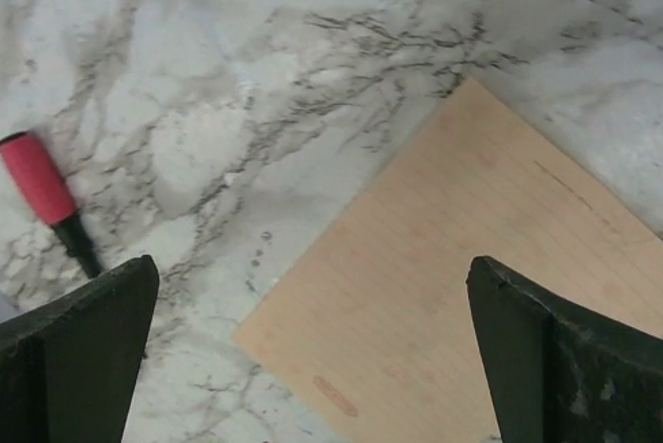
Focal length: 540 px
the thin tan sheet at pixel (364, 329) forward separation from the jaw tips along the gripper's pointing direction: 0.055 meters
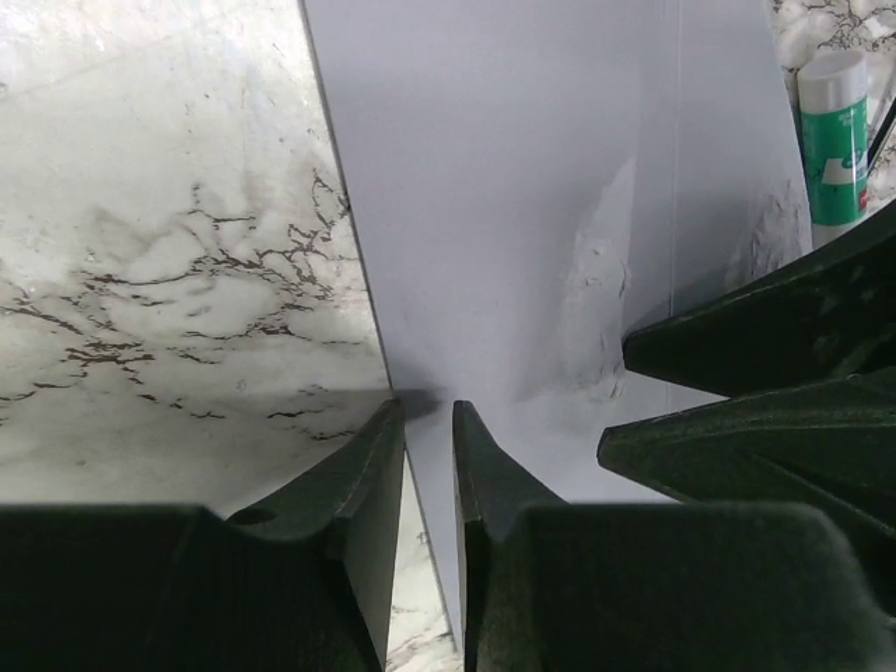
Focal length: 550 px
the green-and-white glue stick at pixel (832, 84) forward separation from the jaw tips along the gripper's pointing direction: 0.103 meters
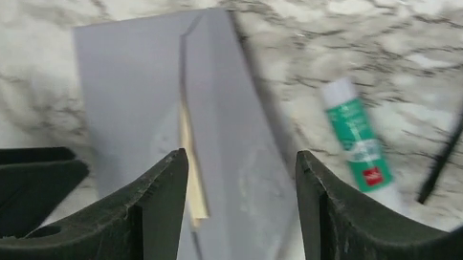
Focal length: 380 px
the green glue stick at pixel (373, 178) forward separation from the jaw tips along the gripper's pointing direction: 0.016 meters
